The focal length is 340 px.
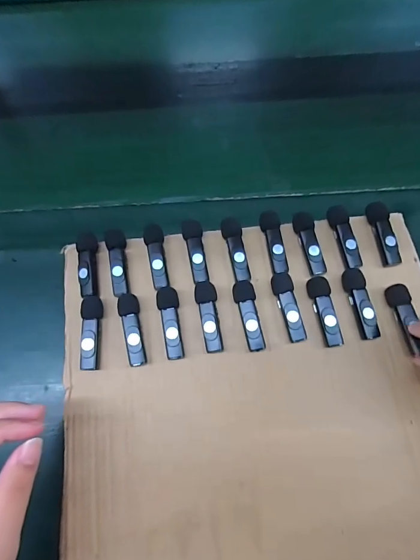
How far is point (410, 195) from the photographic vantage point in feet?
1.305

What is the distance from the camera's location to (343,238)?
320mm

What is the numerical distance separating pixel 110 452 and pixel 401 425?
0.248 m

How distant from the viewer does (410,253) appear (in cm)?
33.2

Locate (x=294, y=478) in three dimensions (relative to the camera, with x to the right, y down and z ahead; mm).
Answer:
(72, 169, 286)

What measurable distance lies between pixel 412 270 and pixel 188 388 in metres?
0.243

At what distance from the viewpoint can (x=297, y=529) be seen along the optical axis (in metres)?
0.270

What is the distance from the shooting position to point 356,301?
303 mm

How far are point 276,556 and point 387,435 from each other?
5.16 inches

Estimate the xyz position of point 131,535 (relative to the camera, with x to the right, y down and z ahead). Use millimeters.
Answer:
(-62, 202, 265)

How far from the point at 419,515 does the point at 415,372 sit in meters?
0.111

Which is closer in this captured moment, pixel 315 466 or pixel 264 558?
pixel 264 558

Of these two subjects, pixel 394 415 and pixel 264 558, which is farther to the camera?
pixel 394 415

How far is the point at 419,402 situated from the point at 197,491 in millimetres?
204

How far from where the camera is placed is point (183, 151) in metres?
0.756

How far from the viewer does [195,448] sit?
0.290m

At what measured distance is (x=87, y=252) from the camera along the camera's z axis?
32.1cm

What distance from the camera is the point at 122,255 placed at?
322mm

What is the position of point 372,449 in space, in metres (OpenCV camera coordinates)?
(0.138, 0.144, 0.285)

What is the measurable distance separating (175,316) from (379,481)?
21.8 cm
